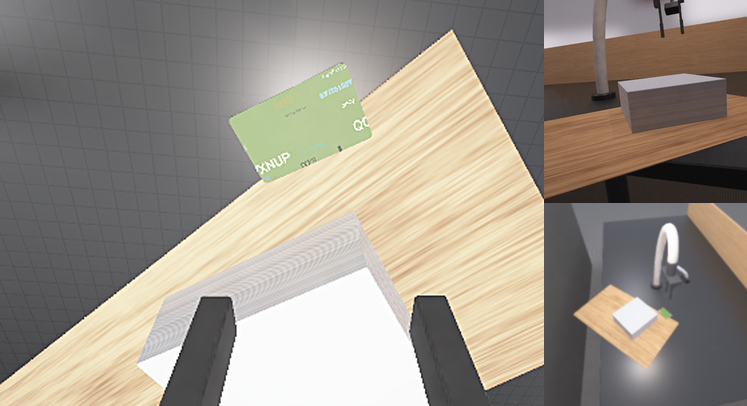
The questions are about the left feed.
Give me the fingertip distance to the card at <302, 124>. Use cm. Roughly 18.4 cm.
Tell me the along-axis distance from the gripper's tips to the box at <307, 353>. Use cm. 11.2 cm forward.
What's the sideways correction so the jaws line up with the box at <307, 353>? Use cm. About 0.7 cm to the left.
